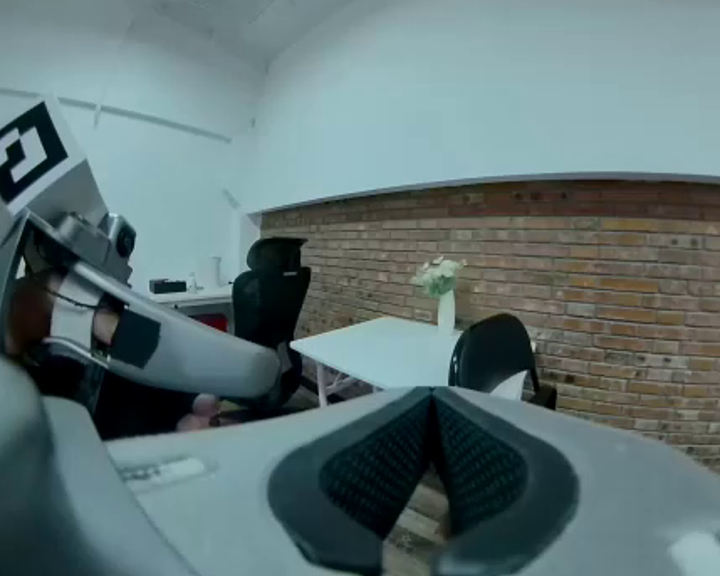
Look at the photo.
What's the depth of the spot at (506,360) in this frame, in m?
0.598 metres

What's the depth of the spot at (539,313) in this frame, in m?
0.858 metres

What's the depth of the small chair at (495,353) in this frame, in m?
0.567 metres

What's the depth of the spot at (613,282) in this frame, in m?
0.641 metres

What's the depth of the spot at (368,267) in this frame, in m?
1.494 metres

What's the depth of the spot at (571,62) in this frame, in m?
0.514 metres

